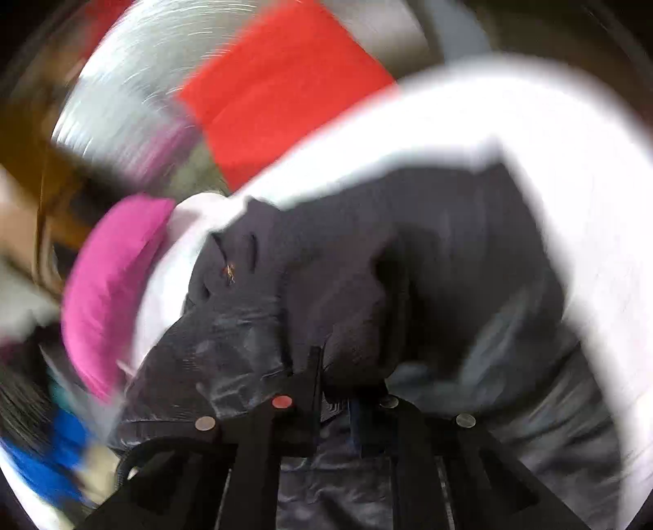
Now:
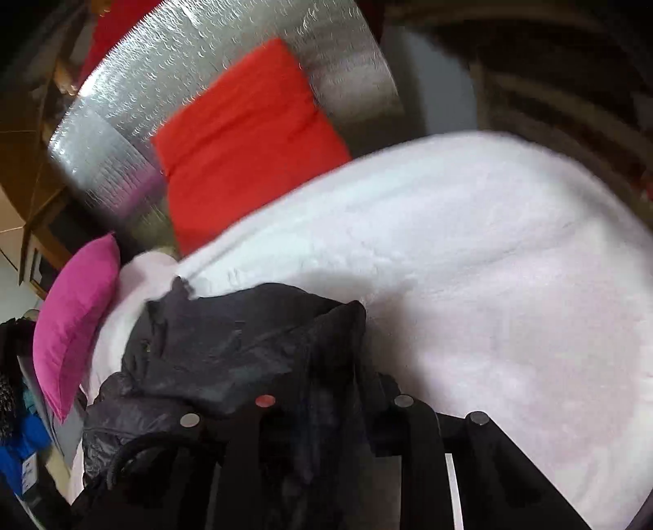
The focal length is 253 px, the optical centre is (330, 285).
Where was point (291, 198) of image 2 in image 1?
[358, 111]
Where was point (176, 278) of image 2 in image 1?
[250, 199]
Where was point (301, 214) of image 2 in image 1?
[377, 120]
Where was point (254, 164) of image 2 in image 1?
[303, 93]
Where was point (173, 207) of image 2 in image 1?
[215, 148]
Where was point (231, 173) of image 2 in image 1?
[279, 104]
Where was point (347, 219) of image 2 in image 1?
[425, 117]
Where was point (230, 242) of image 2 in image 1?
[303, 154]
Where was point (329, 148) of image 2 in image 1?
[375, 76]
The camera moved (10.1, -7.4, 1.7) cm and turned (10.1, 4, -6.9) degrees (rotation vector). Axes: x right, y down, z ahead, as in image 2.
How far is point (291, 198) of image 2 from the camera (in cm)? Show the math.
In image 1: (358, 111)
Lens distortion: too large to triangulate
Depth ≈ 34.2 cm
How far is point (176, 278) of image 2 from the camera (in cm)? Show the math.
In image 1: (250, 199)
Lens distortion: too large to triangulate
Depth ≈ 32.6 cm
